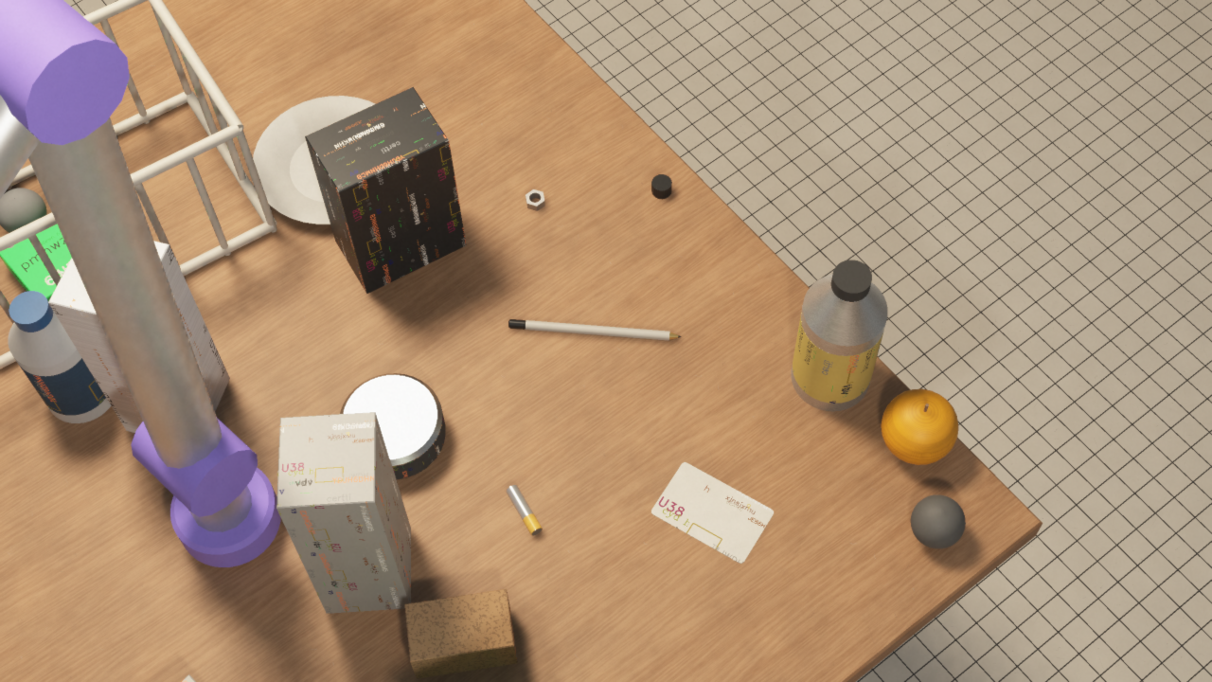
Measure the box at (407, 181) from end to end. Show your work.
Physical span ~ 11.8 cm
Edges: (329, 218), (452, 161)
Apparent span = sqrt((452 - 329)**2 + (218 - 161)**2) = 136 px
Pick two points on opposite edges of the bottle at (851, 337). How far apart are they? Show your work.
Physical span ~ 6.5 cm
Edges: (799, 325), (880, 345)
Apparent span = sqrt((880 - 799)**2 + (345 - 325)**2) = 83 px
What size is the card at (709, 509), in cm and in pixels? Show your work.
Physical span ~ 8.5 cm
Edges: (667, 486), (757, 537)
Apparent span = sqrt((757 - 667)**2 + (537 - 486)**2) = 103 px
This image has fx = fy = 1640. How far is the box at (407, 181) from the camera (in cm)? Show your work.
Depth = focal length * physical span / apparent span = 1640 * 11.8 / 136 = 142.3 cm
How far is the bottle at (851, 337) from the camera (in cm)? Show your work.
Depth = focal length * physical span / apparent span = 1640 * 6.5 / 83 = 128.4 cm
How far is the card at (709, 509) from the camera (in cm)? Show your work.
Depth = focal length * physical span / apparent span = 1640 * 8.5 / 103 = 135.3 cm
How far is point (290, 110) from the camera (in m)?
1.515
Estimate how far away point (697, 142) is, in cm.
235.1
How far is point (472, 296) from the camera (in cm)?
143.2
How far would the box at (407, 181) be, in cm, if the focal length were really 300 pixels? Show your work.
Depth = focal length * physical span / apparent span = 300 * 11.8 / 136 = 26.0 cm
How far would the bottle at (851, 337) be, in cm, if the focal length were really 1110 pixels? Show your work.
Depth = focal length * physical span / apparent span = 1110 * 6.5 / 83 = 86.9 cm
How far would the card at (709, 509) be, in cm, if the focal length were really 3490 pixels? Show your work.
Depth = focal length * physical span / apparent span = 3490 * 8.5 / 103 = 288.0 cm
